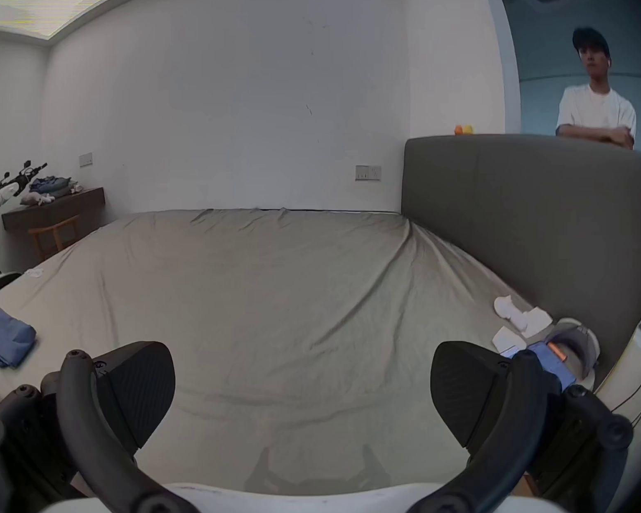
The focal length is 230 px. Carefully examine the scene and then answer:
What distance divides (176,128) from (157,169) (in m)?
0.311

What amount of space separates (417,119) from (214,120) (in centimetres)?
126.6

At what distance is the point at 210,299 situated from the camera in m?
0.560

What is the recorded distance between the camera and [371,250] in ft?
2.968

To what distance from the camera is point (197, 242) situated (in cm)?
91.0

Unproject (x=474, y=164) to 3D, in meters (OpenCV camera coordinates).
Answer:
(0.613, -0.344, 0.750)

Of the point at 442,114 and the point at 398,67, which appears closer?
the point at 442,114

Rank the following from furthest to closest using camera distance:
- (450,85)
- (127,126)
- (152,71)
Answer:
1. (127,126)
2. (152,71)
3. (450,85)

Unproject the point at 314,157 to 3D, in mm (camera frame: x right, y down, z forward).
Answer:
(-28, -606, 1357)

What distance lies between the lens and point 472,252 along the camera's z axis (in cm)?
82.2

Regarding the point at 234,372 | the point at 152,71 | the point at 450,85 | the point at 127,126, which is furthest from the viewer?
the point at 127,126

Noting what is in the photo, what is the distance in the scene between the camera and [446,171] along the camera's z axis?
95.3 cm

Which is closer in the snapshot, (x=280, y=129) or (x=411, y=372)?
(x=411, y=372)

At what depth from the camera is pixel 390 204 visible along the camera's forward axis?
1532 millimetres

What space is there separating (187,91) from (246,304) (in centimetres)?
140.9

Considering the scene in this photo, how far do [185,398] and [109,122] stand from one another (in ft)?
6.205

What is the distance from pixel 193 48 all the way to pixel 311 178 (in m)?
1.207

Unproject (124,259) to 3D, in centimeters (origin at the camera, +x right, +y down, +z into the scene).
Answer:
(-75.7, 3.1, 70.3)

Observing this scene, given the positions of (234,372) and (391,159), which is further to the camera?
(391,159)

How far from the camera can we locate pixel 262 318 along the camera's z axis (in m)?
0.515

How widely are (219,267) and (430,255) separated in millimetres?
776

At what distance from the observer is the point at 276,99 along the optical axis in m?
1.180

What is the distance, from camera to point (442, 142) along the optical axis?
0.941 metres
